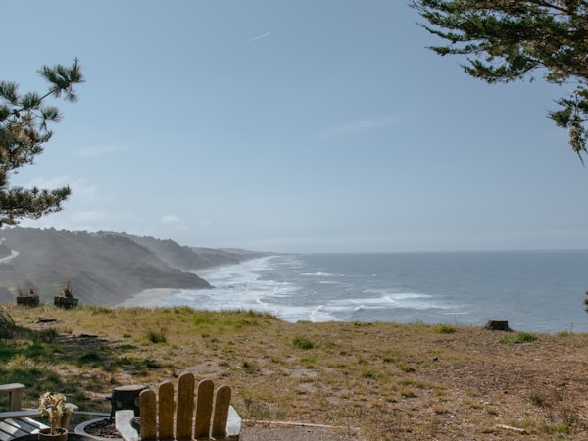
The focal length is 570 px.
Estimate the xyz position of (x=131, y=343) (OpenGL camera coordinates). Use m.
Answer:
(-3.45, -2.62, -11.92)

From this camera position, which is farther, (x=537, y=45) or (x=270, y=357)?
(x=270, y=357)

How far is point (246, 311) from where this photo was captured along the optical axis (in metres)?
19.0

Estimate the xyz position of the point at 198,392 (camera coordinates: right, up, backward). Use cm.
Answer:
(-65, -117, -380)

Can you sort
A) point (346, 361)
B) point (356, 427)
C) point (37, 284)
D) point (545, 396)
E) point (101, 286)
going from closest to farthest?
1. point (356, 427)
2. point (545, 396)
3. point (346, 361)
4. point (37, 284)
5. point (101, 286)

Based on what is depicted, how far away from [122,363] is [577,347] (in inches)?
386

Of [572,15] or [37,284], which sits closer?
[572,15]

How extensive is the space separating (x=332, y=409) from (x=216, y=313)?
10834 mm

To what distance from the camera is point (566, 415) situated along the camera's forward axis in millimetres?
6805

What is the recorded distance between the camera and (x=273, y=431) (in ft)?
20.3

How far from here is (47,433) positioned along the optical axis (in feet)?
11.8

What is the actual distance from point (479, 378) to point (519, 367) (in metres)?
1.41

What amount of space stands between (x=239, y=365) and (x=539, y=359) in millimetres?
6021

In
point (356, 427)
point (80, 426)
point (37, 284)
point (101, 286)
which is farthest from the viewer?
point (101, 286)

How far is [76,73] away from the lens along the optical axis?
8.36 m

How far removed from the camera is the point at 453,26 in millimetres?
6884

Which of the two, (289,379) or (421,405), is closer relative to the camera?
(421,405)

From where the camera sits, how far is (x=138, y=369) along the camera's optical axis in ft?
30.3

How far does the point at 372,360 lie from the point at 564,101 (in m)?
5.82

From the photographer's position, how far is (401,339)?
45.5 ft

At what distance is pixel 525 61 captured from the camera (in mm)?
6730

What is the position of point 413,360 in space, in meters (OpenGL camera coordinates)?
(2.32, -2.73, -10.98)

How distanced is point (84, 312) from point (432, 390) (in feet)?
39.9
